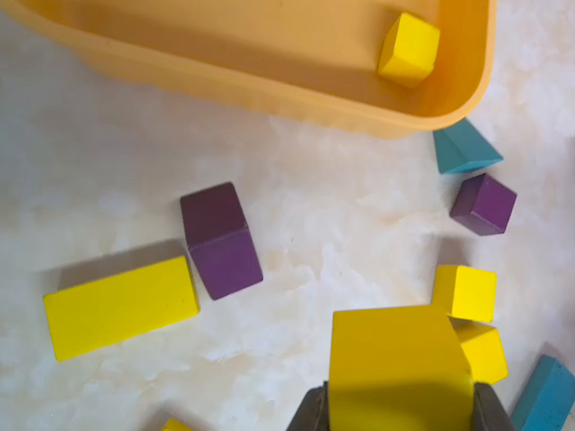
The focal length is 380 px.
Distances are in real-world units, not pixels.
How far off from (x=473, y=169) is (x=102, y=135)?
0.228 meters

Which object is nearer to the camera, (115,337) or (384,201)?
(115,337)

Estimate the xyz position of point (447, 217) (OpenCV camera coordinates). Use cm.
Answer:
(11.4, 0.2, 25.4)

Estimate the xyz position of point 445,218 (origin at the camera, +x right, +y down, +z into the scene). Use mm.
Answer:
(112, 2, 253)

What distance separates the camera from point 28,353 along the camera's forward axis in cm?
22.8

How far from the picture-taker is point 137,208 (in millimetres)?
238

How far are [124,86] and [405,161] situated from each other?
17.1 centimetres

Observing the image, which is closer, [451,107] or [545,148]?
[451,107]

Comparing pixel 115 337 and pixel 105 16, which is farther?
pixel 105 16

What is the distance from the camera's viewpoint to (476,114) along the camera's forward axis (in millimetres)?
264

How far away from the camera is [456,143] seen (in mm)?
232

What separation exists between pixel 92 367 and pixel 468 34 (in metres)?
0.272

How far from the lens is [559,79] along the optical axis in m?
0.276

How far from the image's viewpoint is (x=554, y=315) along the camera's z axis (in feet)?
0.831

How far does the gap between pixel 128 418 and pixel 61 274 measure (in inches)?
2.99

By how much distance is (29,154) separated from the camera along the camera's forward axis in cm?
23.6

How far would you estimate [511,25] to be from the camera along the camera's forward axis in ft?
0.904

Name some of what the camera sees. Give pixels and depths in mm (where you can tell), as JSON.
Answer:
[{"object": "yellow block", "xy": [398, 376], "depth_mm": 78}, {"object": "tub", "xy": [222, 69]}]
